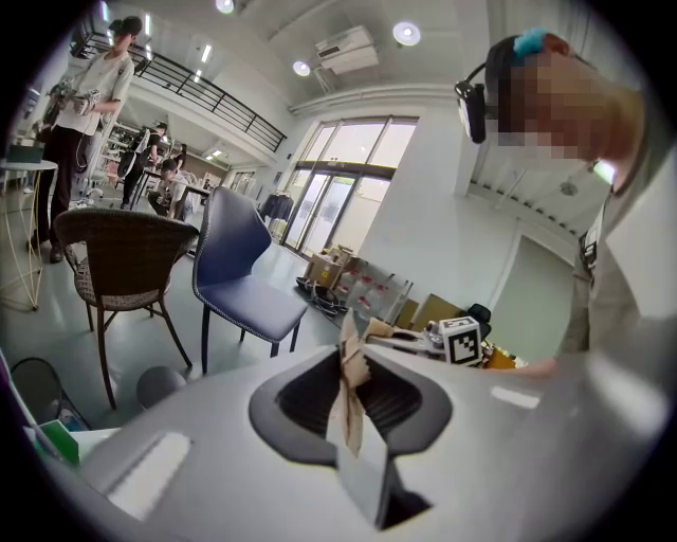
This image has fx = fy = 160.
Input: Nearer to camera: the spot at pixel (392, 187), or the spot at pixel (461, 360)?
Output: spot at pixel (461, 360)
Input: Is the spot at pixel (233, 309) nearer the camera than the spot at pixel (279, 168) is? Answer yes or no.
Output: yes
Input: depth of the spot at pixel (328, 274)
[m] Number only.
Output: 2.37
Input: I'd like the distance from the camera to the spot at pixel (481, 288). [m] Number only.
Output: 1.92
